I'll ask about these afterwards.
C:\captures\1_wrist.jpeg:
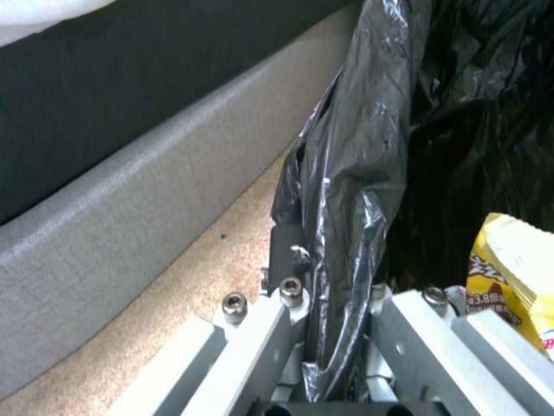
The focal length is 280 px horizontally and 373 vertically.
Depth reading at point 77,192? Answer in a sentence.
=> As far as I can tell, point 77,192 is 33.6 centimeters from the camera.
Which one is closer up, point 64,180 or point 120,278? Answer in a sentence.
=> Between point 64,180 and point 120,278, the one more in the foreground is point 64,180.
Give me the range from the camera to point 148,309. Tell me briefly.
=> The picture puts point 148,309 at a depth of 45.5 centimeters.
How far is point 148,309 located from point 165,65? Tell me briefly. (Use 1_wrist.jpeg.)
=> From point 148,309 to point 165,65 it is 28.8 centimeters.
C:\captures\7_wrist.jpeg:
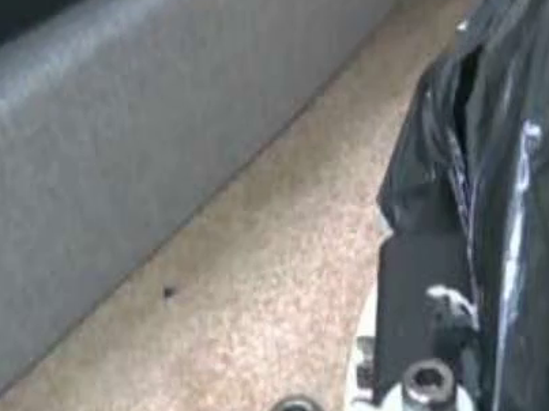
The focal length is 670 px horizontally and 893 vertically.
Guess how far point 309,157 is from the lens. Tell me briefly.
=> Point 309,157 sits 59.8 centimeters from the camera.
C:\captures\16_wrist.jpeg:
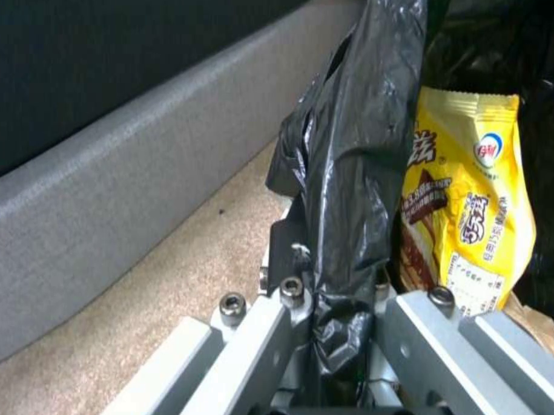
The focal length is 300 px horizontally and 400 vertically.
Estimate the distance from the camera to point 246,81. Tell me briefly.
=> Point 246,81 appears at a camera distance of 45.0 centimeters.
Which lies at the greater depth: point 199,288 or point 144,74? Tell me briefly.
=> For point 199,288 versus point 144,74, the deeper object is point 199,288.
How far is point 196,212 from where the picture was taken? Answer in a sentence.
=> Seen from the camera, point 196,212 lies at a depth of 50.4 centimeters.
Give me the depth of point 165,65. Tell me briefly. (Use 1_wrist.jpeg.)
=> Point 165,65 lies at roughly 35.5 centimeters from the camera.
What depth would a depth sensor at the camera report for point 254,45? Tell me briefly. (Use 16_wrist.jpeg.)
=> From the lens, point 254,45 is about 43.0 centimeters away.
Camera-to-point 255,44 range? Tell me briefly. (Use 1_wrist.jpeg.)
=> Measured from the camera, point 255,44 is 43.4 centimeters away.
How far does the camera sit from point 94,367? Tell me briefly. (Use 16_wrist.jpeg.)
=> From the lens, point 94,367 is about 38.7 centimeters away.
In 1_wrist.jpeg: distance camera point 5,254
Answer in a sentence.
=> As far as I can tell, point 5,254 is 30.4 centimeters from the camera.
